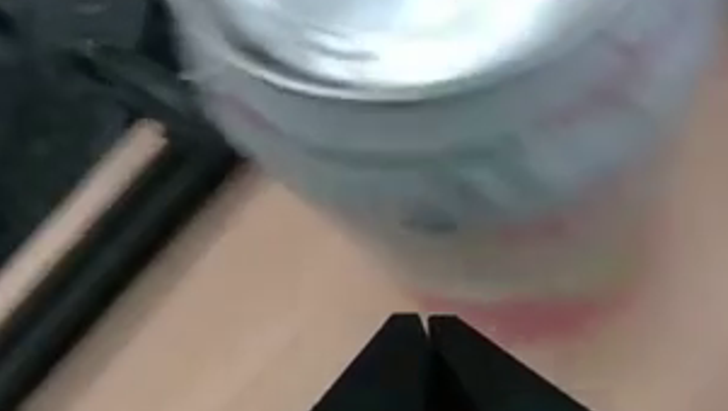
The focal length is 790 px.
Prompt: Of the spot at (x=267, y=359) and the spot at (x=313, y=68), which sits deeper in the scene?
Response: The spot at (x=267, y=359).

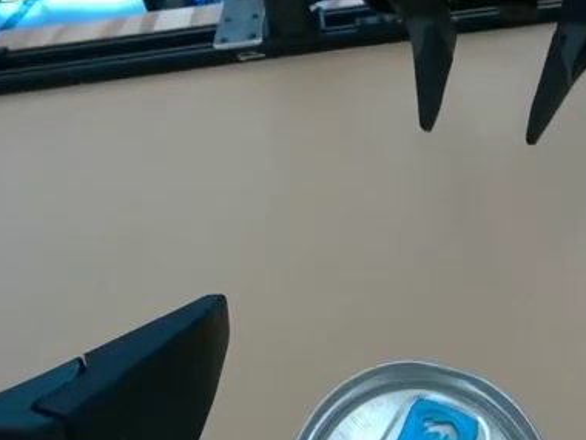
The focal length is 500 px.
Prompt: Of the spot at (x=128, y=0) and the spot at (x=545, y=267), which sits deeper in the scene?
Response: The spot at (x=128, y=0).

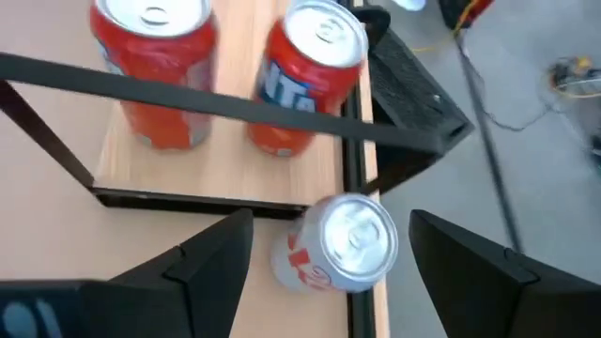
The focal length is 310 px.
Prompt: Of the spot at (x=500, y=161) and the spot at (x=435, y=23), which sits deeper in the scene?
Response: The spot at (x=435, y=23).

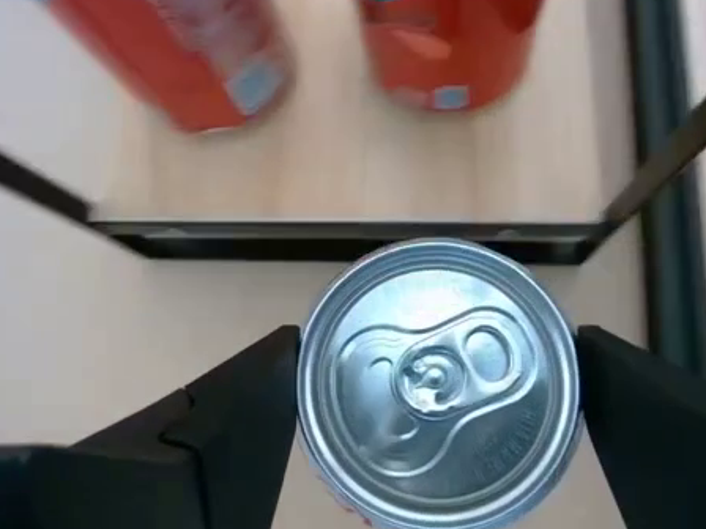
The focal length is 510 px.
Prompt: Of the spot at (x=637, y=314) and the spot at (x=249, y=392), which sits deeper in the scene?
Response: The spot at (x=637, y=314).

